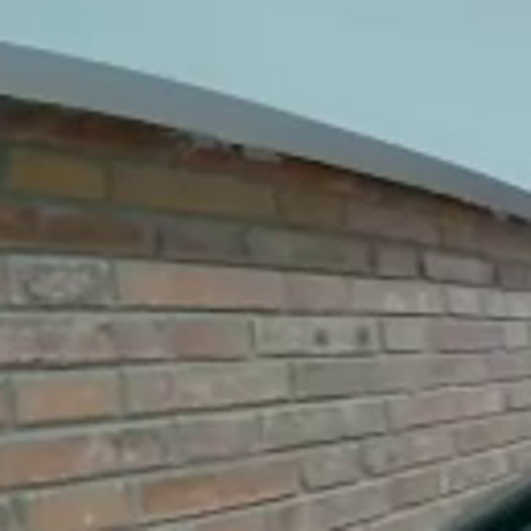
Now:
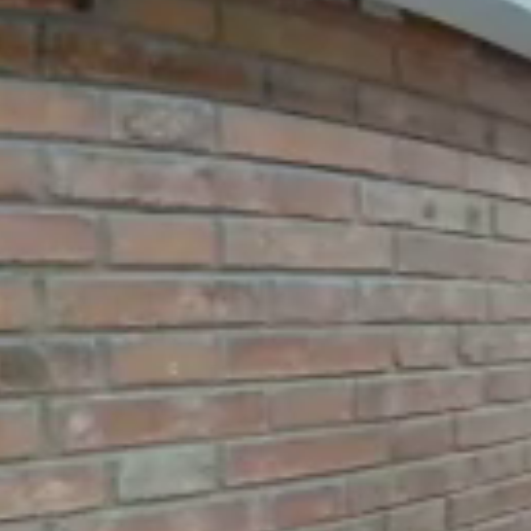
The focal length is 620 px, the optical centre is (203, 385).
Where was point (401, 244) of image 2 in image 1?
[297, 373]
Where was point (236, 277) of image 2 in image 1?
[142, 424]
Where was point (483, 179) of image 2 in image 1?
[369, 299]
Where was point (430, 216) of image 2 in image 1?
[322, 342]
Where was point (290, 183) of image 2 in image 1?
[186, 328]
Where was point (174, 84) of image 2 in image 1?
[70, 245]
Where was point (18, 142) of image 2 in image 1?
out of view
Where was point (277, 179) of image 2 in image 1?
[174, 326]
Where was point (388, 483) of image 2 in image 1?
out of view
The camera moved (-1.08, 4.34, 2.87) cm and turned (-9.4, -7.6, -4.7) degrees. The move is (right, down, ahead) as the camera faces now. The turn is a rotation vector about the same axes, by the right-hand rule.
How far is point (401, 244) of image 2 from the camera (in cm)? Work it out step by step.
In image 1: (297, 373)
Lens distortion: too large to triangulate
Depth by eye ≈ 73.4 cm
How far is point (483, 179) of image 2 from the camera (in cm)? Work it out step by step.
In image 1: (369, 299)
Lens distortion: too large to triangulate
Depth by eye ≈ 78.7 cm
